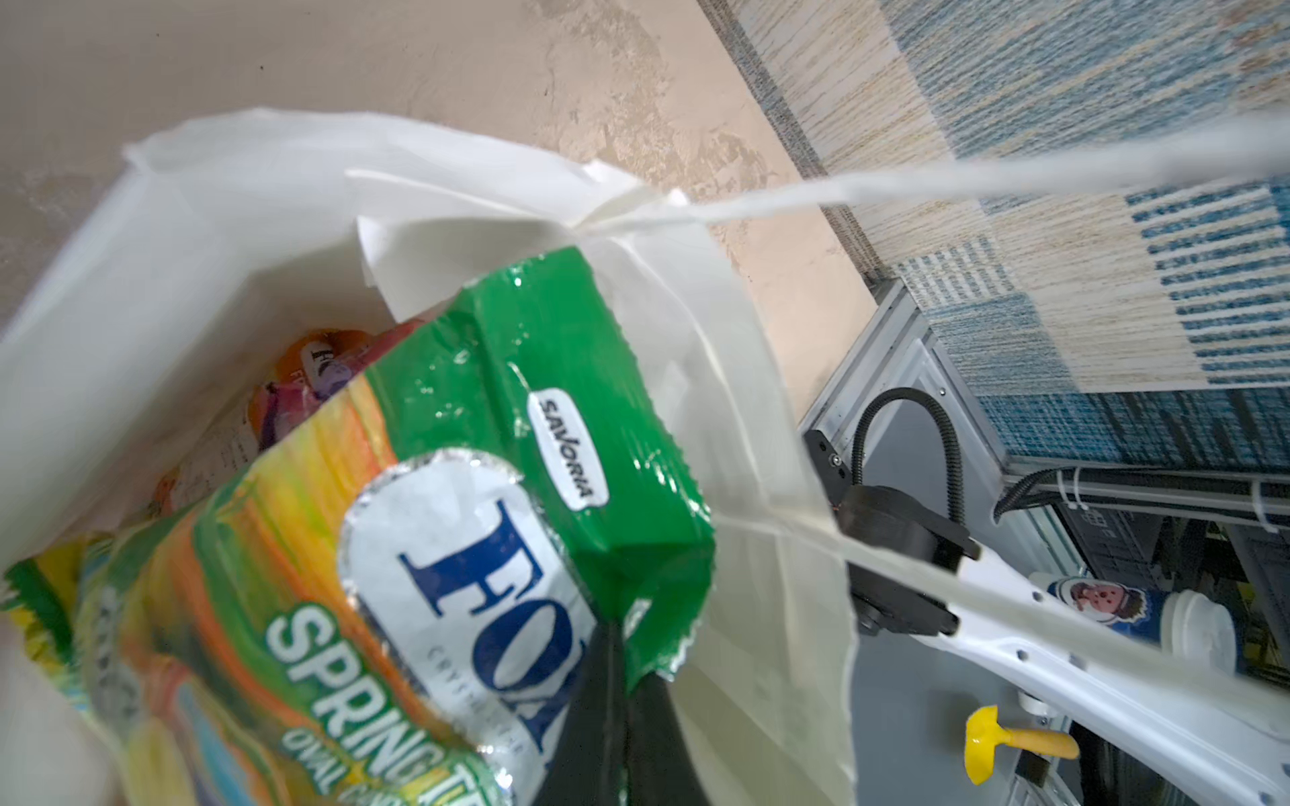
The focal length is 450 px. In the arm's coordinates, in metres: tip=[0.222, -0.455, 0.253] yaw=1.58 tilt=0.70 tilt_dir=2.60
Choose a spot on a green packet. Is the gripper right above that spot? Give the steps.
Green packet: at (328, 636)
Going straight down, the gripper lands at: (474, 509)
Error right in the image ≈ -0.052 m
Error up in the image ≈ 0.008 m, ignoring height (the point only appears below the landing spot because of the viewpoint)
Image right, in the arm's axes = (cos(yaw), sin(yaw)) = (cos(1.58), sin(1.58)) = (-0.009, 1.000)
Image up, in the arm's axes = (-sin(yaw), cos(yaw)) = (-1.000, -0.009)
Move = error right × image right + error up × image up = -0.052 × (-0.009, 1.000) + 0.008 × (-1.000, -0.009) = (-0.008, -0.052) m
Target = tip + move = (0.222, -0.455) + (-0.008, -0.052) = (0.214, -0.507) m
Distance to move = √((-0.008)² + (-0.052)²) = 0.053 m
Lined up (within 0.02 m)? 0.053 ≥ 0.02, so no
